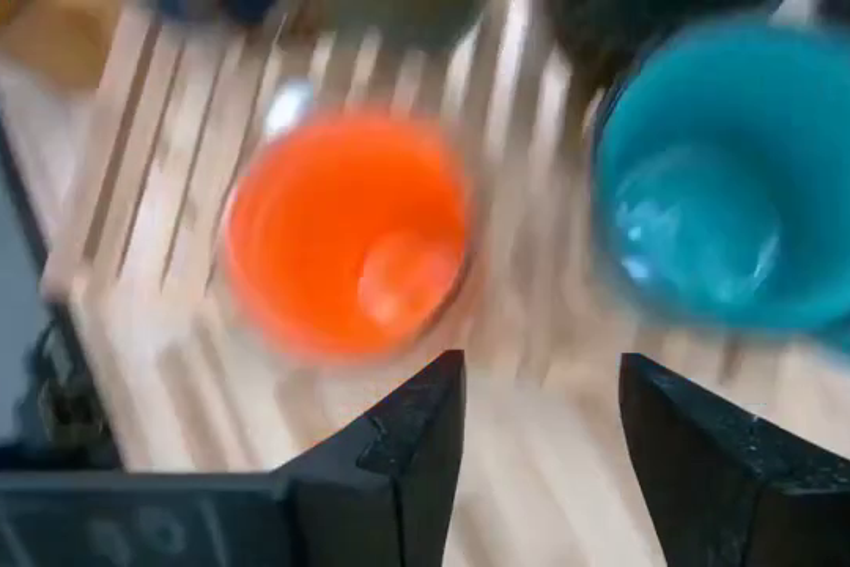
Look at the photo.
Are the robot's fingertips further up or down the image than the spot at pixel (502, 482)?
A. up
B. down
A
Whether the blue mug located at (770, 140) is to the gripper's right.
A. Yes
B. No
A
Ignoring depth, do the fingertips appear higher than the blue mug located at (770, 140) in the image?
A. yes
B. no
B
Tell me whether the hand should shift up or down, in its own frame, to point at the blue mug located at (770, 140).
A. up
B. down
A
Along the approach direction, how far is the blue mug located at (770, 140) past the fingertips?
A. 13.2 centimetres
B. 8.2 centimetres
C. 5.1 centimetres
A
